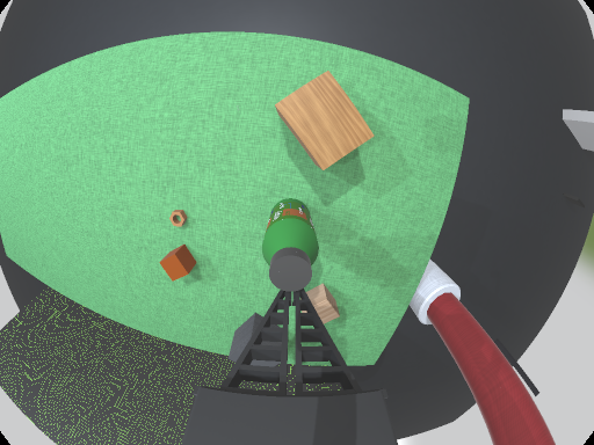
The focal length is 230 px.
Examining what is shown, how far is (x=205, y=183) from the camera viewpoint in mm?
255

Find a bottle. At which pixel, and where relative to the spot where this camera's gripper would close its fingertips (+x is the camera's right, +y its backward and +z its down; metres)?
[290,245], offset (-0.001, 0.016, -0.036)

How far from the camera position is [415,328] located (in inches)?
55.33

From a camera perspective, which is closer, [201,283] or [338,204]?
[338,204]

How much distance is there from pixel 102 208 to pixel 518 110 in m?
2.062

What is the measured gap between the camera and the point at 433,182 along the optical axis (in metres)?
0.261

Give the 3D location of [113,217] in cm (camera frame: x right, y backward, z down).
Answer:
(-27.9, -26.3, -0.8)

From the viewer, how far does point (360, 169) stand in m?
0.255

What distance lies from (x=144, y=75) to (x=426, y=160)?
384 mm

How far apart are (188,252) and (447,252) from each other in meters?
1.427

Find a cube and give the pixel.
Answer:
[323, 303]

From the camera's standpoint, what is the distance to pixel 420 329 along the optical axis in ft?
4.643

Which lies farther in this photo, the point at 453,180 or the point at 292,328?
the point at 292,328

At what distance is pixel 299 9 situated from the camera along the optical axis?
2.432 ft

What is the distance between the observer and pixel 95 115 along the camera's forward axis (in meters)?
0.210

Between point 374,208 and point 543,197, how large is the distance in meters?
2.180

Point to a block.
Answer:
(324,121)

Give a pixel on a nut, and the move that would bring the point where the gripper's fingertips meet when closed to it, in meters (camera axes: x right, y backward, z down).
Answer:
(174, 218), offset (-0.154, -0.081, -0.058)

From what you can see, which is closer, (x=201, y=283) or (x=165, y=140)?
(x=165, y=140)

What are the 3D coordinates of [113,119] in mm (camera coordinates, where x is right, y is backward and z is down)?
(-255, -217, -142)

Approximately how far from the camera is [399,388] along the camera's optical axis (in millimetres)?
1743
